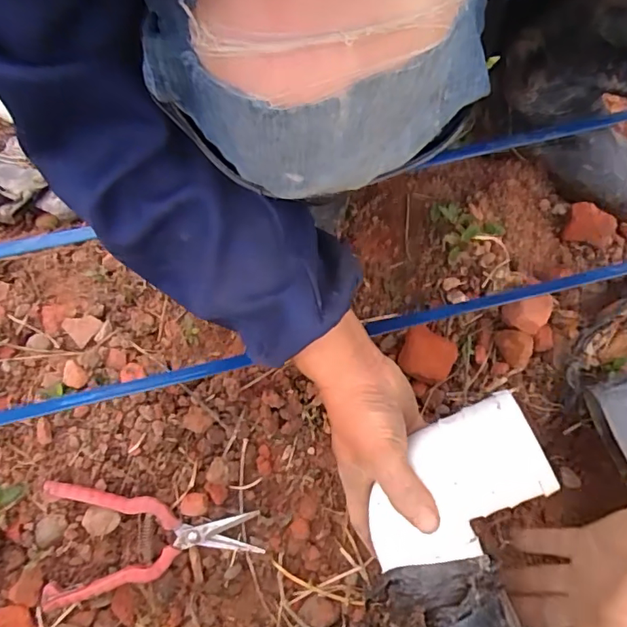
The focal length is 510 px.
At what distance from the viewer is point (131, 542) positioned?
0.45 m

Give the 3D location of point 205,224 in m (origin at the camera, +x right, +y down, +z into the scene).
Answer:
(-0.072, -0.059, 0.339)

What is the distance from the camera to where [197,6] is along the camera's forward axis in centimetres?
18.2

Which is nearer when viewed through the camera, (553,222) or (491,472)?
(491,472)

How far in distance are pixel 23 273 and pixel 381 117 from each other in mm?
506

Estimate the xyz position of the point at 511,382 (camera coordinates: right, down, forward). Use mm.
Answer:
(192, 67, 501)

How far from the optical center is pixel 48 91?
0.934 feet

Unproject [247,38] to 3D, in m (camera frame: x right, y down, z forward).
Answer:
(-0.023, -0.094, 0.178)

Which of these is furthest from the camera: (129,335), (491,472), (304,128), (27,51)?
(129,335)

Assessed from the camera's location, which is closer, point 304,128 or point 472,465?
point 304,128

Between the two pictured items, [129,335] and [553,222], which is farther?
[553,222]

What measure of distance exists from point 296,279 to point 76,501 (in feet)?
0.90

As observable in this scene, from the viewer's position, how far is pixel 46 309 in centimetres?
53.9

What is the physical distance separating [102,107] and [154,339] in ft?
0.86

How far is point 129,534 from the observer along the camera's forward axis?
450 millimetres

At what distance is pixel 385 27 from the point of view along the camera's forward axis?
0.567ft

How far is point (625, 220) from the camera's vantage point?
54.6 centimetres

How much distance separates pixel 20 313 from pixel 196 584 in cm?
32.0

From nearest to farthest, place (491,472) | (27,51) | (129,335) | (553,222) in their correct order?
(27,51) < (491,472) < (129,335) < (553,222)

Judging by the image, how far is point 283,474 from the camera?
1.539 feet

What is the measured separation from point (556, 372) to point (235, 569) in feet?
1.14

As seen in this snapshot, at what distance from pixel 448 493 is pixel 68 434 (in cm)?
32.8

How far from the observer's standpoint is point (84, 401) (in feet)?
1.30
